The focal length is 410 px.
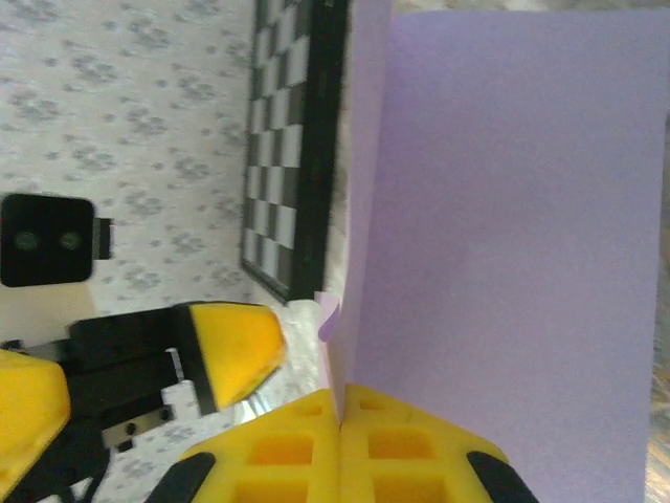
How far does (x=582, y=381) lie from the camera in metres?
0.179

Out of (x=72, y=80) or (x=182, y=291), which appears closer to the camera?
(x=72, y=80)

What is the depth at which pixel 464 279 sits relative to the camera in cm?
20.2

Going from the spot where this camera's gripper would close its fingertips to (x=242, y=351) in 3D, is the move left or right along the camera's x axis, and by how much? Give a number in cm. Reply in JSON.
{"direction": "left", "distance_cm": 4.8}

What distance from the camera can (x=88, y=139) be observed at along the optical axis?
0.534 metres

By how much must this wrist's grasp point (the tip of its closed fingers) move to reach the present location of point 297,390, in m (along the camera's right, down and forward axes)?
(-0.047, 0.131, 0.398)

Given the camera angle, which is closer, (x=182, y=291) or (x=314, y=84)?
(x=314, y=84)

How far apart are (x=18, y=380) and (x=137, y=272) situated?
54.0 cm

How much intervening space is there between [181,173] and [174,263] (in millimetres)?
137

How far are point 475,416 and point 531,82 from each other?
0.163 metres

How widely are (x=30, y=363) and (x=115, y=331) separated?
0.099 m

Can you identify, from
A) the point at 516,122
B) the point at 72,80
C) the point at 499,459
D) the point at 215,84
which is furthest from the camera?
the point at 215,84

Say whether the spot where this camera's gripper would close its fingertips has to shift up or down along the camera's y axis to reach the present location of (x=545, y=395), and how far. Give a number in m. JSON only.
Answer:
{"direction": "down", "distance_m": 0.031}

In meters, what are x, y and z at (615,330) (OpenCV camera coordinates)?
(0.118, 0.033, 0.171)

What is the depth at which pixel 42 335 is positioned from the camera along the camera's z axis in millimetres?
192

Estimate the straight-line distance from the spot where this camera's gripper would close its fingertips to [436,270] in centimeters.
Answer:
12.8

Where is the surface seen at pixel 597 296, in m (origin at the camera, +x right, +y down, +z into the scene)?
(0.113, 0.019, 0.175)

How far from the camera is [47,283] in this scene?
189mm

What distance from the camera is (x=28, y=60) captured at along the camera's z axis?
19.25 inches

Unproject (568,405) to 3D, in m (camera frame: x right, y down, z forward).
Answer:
(0.104, 0.069, 0.182)

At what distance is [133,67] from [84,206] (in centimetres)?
43.0

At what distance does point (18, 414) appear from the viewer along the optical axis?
103mm

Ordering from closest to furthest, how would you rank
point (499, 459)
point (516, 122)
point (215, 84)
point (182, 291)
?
point (499, 459) → point (516, 122) → point (215, 84) → point (182, 291)

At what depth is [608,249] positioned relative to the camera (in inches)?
6.80

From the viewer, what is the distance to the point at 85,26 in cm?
50.4

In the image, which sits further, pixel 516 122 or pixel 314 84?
pixel 314 84

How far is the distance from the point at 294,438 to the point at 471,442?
0.030m
